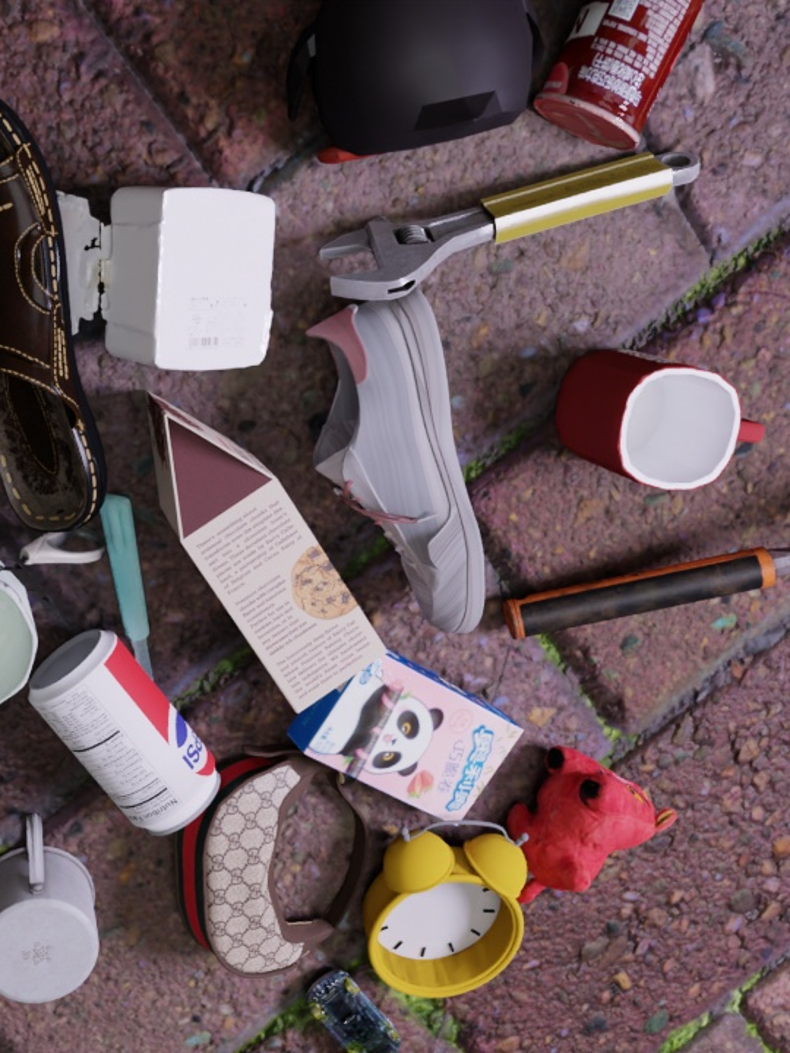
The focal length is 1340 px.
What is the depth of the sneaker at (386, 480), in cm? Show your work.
Edges: (375, 302), (443, 631)
Physical size across the line of sight ≈ 21.7 cm
Size in pixels = √((443 − 375)² + (631 − 302)²) = 336 px
Depth = focal length × physical size / size in pixels = 1340 × 21.7 / 336 = 86.5 cm
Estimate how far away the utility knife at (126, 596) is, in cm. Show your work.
Edges: (117, 493), (143, 669)
Physical size across the line of sight ≈ 11.8 cm
Size in pixels = √((143 − 117)² + (669 − 493)²) = 178 px
Depth = focal length × physical size / size in pixels = 1340 × 11.8 / 178 = 88.8 cm
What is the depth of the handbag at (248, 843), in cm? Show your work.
Edges: (273, 754), (271, 975)
Physical size across the line of sight ≈ 15.6 cm
Size in pixels = √((273 − 271)² + (975 − 754)²) = 221 px
Depth = focal length × physical size / size in pixels = 1340 × 15.6 / 221 = 94.6 cm
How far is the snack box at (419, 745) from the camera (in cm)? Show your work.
Edges: (304, 709), (474, 803)
Physical size across the line of sight ≈ 13.5 cm
Size in pixels = √((474 − 304)² + (803 − 709)²) = 194 px
Depth = focal length × physical size / size in pixels = 1340 × 13.5 / 194 = 93.2 cm
